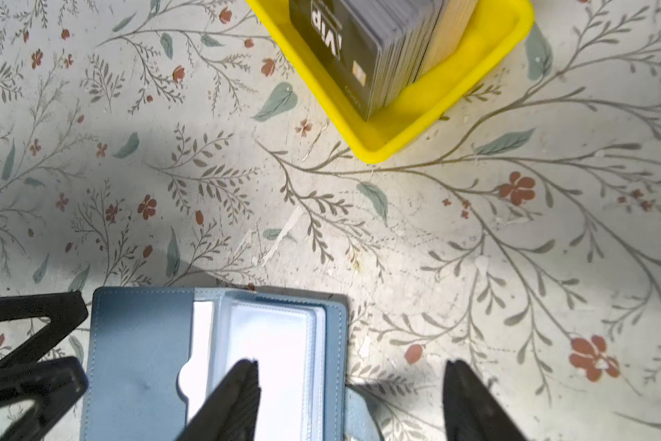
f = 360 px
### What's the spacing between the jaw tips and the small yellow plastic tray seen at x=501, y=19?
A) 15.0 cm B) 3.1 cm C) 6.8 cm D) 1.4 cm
A) 15.0 cm

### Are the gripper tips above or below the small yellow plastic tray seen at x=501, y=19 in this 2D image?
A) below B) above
A) below

